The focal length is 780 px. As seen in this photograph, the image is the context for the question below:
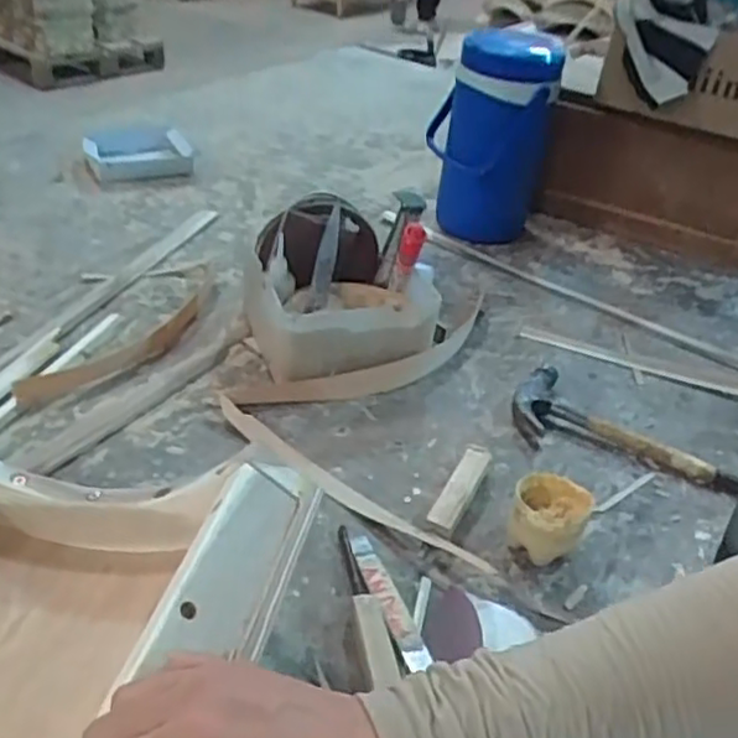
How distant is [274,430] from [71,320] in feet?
0.859

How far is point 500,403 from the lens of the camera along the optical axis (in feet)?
2.379

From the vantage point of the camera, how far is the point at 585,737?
0.293 m

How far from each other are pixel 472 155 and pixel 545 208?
5.90 inches

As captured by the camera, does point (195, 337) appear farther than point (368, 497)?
Yes

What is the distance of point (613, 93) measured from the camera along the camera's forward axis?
0.980 m

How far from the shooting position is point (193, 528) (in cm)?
49.3

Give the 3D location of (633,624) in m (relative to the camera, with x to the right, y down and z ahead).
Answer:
(0.106, 0.103, 0.312)

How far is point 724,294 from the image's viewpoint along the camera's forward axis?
0.955m

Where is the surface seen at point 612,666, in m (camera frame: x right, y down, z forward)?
(0.094, 0.115, 0.299)

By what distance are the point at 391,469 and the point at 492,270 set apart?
38.1cm

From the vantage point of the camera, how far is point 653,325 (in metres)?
0.871

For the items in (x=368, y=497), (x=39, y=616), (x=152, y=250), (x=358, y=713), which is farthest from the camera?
(x=152, y=250)

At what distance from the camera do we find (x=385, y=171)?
1.172m

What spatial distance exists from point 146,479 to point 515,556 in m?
0.288

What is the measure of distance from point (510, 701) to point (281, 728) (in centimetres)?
8.7

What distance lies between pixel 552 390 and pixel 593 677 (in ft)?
1.515

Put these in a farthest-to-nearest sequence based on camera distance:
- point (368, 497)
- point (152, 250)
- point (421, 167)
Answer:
1. point (421, 167)
2. point (152, 250)
3. point (368, 497)

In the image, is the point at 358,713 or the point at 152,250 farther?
the point at 152,250

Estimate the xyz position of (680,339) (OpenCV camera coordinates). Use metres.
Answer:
(0.343, -0.032, 0.853)

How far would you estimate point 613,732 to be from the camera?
29.6 centimetres

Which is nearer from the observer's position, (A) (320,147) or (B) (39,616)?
(B) (39,616)

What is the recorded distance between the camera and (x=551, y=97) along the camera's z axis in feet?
3.020
